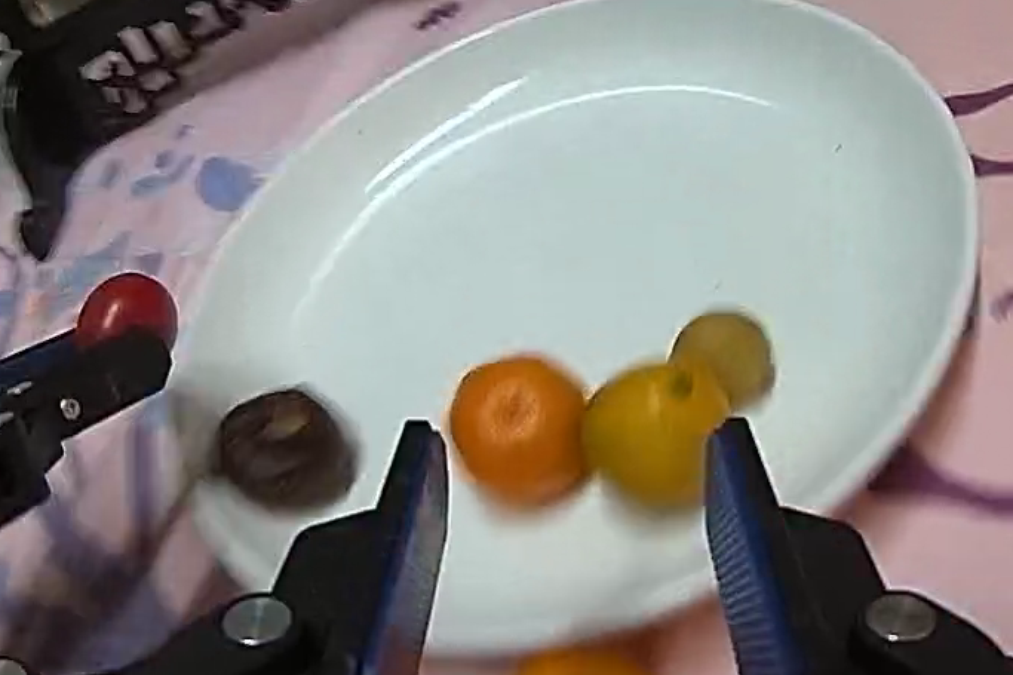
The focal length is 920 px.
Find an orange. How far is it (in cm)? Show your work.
Pixel: (516, 416)
Endpoints: (516, 356), (516, 506)
Size in pixels = 506 - 356 = 150 px
Actual size ≈ 3.9 cm
Distance = focal length × actual size / size in pixels = 920 × 3.9 / 150 = 23.9 cm
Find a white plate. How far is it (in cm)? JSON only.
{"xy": [591, 175], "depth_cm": 32.7}
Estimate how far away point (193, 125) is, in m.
0.48
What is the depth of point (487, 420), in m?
0.23
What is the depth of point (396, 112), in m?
0.36
